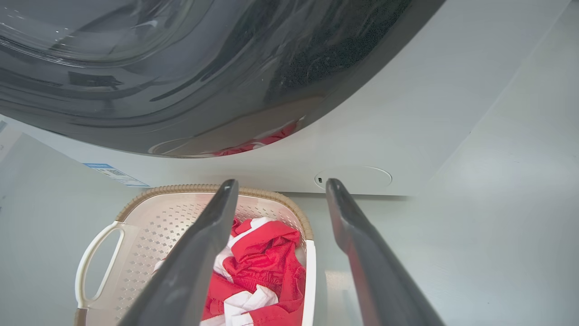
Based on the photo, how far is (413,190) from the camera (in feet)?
1.156

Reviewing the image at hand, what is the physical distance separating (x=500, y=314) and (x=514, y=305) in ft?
0.080

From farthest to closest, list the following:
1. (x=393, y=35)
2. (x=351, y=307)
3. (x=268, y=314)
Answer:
(x=351, y=307) → (x=268, y=314) → (x=393, y=35)

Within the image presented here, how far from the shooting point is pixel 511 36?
14.7 cm

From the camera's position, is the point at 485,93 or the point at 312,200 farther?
the point at 312,200

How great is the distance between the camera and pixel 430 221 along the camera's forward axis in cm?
36.4

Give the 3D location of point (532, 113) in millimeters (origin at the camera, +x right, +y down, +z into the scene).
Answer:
(465, -127, 406)

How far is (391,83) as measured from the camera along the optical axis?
0.631ft

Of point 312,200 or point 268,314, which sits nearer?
point 268,314

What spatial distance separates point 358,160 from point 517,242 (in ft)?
0.901

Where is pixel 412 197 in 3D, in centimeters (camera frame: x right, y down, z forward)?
(21.4, 2.9, 39.0)

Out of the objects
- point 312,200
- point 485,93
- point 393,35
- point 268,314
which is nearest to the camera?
point 393,35

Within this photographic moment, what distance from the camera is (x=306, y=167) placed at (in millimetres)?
327

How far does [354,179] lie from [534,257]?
0.278 m

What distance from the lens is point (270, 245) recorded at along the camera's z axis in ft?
1.014

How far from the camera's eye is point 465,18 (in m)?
0.142

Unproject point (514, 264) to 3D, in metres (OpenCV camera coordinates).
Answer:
(0.322, 0.121, 0.306)

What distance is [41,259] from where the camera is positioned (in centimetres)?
53.1

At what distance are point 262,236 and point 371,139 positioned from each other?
0.592ft

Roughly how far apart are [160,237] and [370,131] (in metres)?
0.357

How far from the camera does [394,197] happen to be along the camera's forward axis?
397 millimetres

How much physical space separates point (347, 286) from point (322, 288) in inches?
1.58

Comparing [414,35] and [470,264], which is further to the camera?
[470,264]
